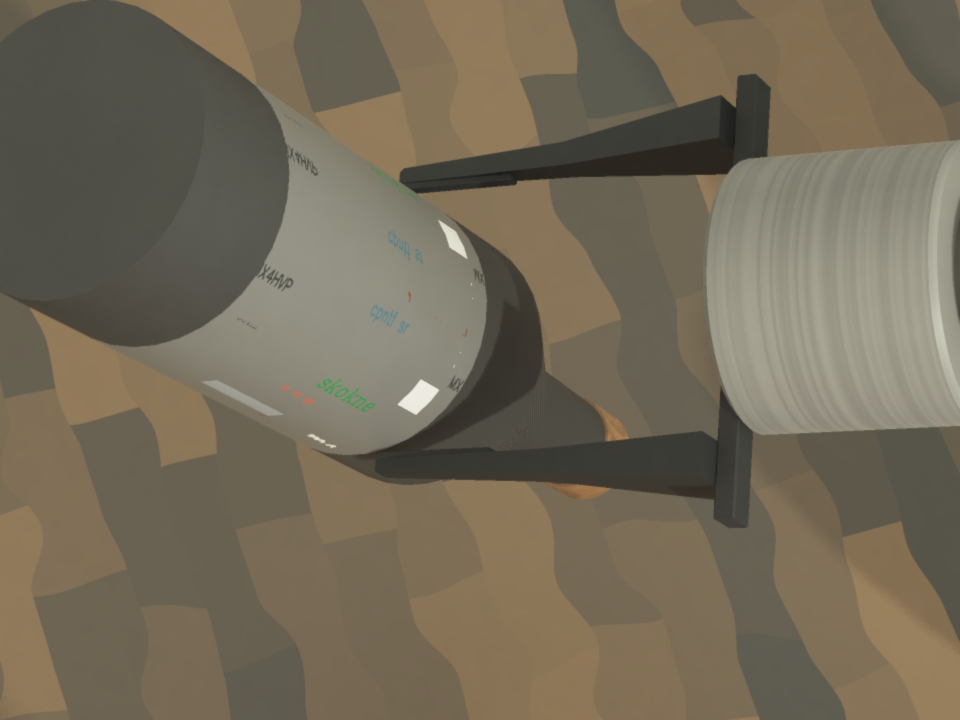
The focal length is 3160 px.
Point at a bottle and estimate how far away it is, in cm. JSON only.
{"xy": [259, 253], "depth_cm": 76.6}
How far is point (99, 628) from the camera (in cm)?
108.9
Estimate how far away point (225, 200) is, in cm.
74.8
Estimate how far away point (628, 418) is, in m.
1.130
